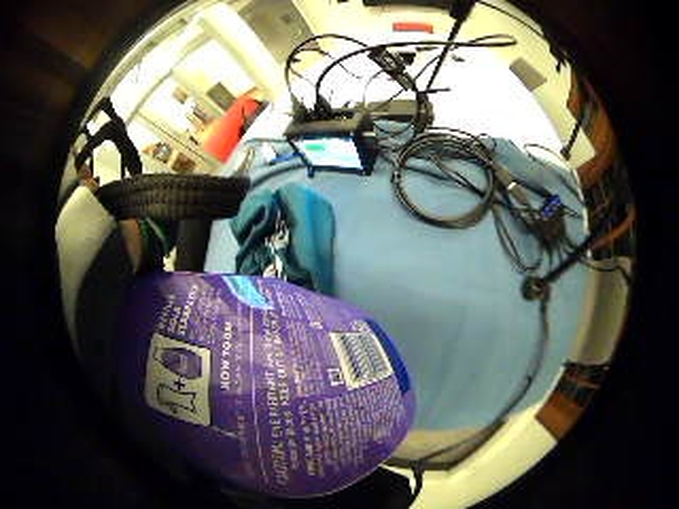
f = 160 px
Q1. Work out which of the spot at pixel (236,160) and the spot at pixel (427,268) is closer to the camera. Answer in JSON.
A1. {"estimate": "spot at pixel (427,268)"}

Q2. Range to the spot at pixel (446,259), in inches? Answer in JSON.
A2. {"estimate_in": 7.6}

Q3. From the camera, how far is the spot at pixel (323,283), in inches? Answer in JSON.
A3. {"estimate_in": 8.3}

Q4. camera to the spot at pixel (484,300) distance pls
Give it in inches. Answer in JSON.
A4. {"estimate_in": 6.4}

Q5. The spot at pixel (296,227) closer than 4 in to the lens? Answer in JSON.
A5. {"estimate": false}

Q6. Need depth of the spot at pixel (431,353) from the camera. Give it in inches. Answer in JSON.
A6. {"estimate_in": 6.6}

